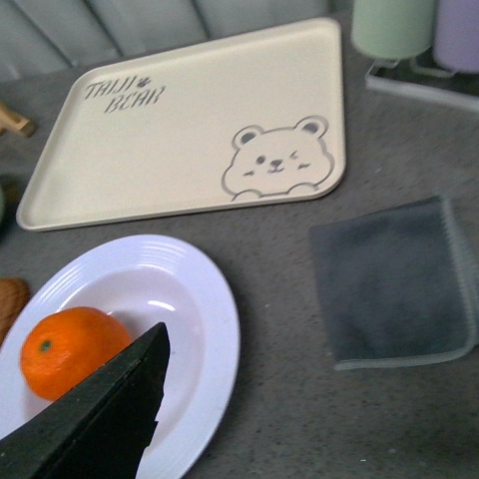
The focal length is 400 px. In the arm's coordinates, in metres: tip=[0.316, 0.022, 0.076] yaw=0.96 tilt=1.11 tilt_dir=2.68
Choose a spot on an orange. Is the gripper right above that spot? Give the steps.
Orange: at (75, 339)
Where the gripper would land: (393, 433)
Offset right in the picture ~ -0.213 m
Offset up in the picture ~ 0.058 m
Picture right, in the arm's axes = (cos(yaw), sin(yaw)) = (cos(0.96), sin(0.96)) = (0.574, 0.819)
Picture up, in the arm's axes = (-sin(yaw), cos(yaw)) = (-0.819, 0.574)
Move = offset right * picture right + offset up * picture up = -0.213 * (0.574, 0.819) + 0.058 * (-0.819, 0.574) = (-0.170, -0.141) m
New position = tip + move = (0.316, 0.022) + (-0.170, -0.141) = (0.146, -0.119) m
Length of the move = sqrt((-0.170)**2 + (-0.141)**2) = 0.221 m
Lined up (within 0.02 m)? 0.221 >= 0.02, so no
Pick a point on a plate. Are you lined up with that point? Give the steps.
Plate: at (148, 279)
Where the gripper would land: (393, 433)
Offset right in the picture ~ -0.197 m
Offset up in the picture ~ 0.127 m
Picture right, in the arm's axes = (cos(yaw), sin(yaw)) = (cos(0.96), sin(0.96)) = (0.574, 0.819)
Picture up, in the arm's axes = (-sin(yaw), cos(yaw)) = (-0.819, 0.574)
Move = offset right * picture right + offset up * picture up = -0.197 * (0.574, 0.819) + 0.127 * (-0.819, 0.574) = (-0.217, -0.088) m
New position = tip + move = (0.316, 0.022) + (-0.217, -0.088) = (0.099, -0.066) m
Length of the move = sqrt((-0.217)**2 + (-0.088)**2) = 0.234 m
Lined up (within 0.02 m)? 0.234 >= 0.02, so no
